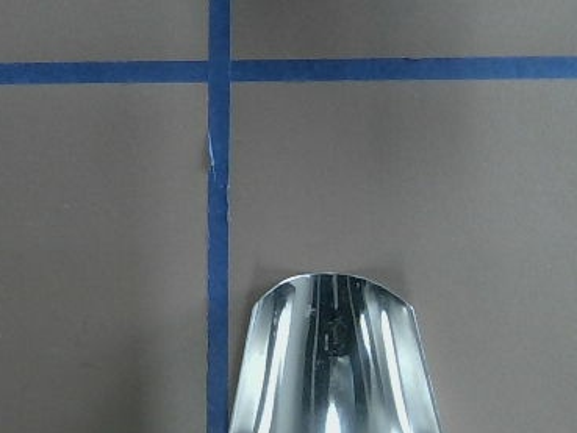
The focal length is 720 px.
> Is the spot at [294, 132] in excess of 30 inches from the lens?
no
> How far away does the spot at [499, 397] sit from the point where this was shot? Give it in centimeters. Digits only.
34.1
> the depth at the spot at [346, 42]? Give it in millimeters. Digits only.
340
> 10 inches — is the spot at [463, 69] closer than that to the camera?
no
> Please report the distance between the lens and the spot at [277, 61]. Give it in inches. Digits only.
13.3
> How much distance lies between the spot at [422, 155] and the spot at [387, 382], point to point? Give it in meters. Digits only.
0.104
